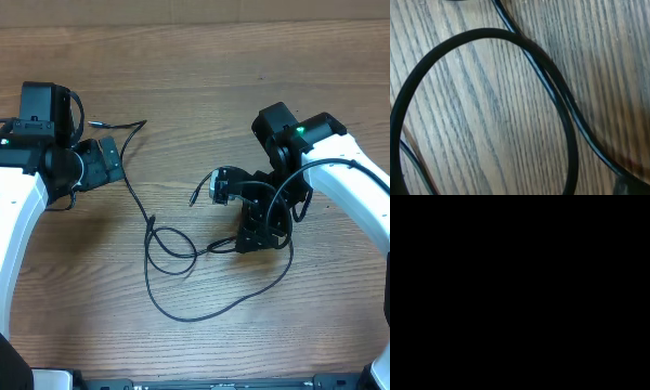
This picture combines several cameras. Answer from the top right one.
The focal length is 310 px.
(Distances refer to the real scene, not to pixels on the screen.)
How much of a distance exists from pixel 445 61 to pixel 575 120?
3.54 inches

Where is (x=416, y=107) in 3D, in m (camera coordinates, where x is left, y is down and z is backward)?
(0.071, 0.007, -0.205)

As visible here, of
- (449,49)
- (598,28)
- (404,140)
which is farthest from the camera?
(404,140)

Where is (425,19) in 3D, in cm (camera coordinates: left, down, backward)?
(6.3, -5.1, -19.5)

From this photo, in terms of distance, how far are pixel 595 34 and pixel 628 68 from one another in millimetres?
25

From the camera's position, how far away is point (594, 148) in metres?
0.167

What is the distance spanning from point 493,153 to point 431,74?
6.6 cm

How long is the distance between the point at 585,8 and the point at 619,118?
2.46 inches

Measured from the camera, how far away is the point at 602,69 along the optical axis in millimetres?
167

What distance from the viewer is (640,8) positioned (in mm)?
158

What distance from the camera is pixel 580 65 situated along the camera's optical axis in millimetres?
170

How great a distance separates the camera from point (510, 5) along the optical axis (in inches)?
6.98

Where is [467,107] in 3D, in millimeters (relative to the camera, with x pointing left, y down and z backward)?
(34, 6, -194)

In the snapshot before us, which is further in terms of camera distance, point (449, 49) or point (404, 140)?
point (404, 140)

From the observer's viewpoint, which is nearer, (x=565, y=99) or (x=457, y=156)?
(x=565, y=99)

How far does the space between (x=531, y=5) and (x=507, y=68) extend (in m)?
0.039

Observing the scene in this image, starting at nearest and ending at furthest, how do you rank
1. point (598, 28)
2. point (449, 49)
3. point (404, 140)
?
point (598, 28) < point (449, 49) < point (404, 140)

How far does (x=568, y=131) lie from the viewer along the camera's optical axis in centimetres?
17.5

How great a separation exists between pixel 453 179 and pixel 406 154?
38mm

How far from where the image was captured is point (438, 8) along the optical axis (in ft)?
0.628

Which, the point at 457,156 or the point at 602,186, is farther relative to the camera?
the point at 457,156

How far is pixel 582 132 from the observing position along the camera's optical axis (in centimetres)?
16.9

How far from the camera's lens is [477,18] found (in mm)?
184
